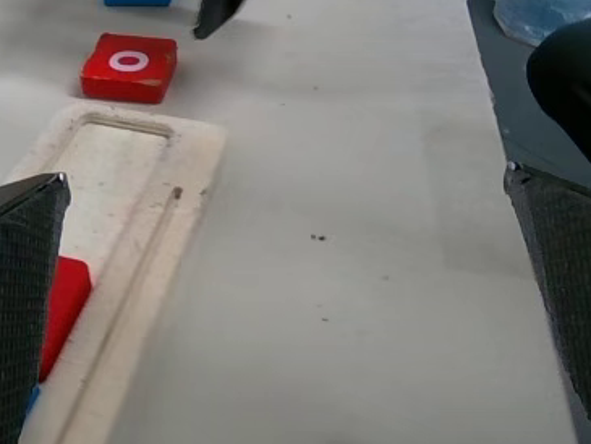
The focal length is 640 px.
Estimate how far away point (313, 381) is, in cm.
15.0
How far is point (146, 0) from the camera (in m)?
0.282
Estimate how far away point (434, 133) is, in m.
0.221
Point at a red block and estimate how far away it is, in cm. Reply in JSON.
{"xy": [127, 67], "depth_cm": 23.3}
